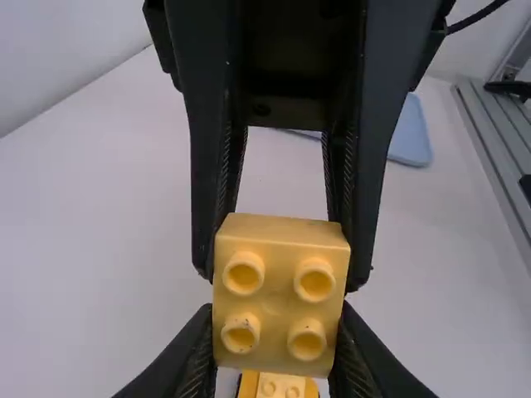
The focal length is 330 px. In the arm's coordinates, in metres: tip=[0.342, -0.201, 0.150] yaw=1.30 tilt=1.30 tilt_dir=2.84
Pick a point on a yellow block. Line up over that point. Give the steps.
Yellow block: at (280, 267)
Spot straight below the gripper: (274, 319)
Gap right in the image ≈ -0.002 m
Gap up in the image ≈ -0.001 m
Image right, in the arm's axes = (cos(yaw), sin(yaw)) = (cos(1.30), sin(1.30)) = (0.267, 0.964)
Image up, in the arm's axes = (-sin(yaw), cos(yaw)) = (-0.964, 0.267)
Move = gap right × image right + gap up × image up = -0.002 × (0.267, 0.964) + (-0.001) × (-0.964, 0.267) = (0.000, -0.002) m
New position = tip + move = (0.342, -0.201) + (0.000, -0.002) = (0.342, -0.203) m
Distance to move = √(0.000² + (-0.002)²) = 0.002 m
Lined up before the move (within 0.02 m)? 0.002 < 0.02, so yes
